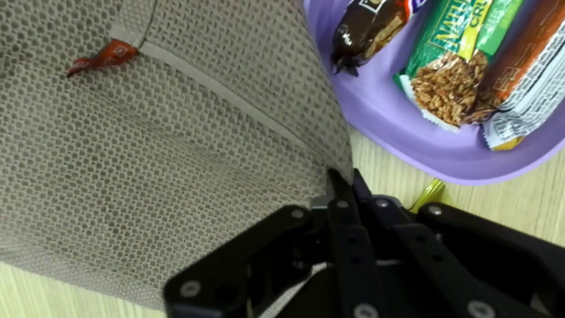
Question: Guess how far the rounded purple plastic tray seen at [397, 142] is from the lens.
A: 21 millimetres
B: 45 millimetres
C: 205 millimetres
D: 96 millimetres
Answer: C: 205 millimetres

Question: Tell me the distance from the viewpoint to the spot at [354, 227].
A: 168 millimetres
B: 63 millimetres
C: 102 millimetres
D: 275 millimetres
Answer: C: 102 millimetres

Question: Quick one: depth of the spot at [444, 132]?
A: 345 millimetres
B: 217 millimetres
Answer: B: 217 millimetres

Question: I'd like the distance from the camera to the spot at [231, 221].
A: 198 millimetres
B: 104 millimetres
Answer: A: 198 millimetres

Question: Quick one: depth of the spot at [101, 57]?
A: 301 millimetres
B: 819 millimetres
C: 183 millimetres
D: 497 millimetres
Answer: C: 183 millimetres

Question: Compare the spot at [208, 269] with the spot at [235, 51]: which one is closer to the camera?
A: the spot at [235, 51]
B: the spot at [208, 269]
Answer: B: the spot at [208, 269]

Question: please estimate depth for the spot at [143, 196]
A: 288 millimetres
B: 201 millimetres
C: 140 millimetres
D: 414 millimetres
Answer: B: 201 millimetres

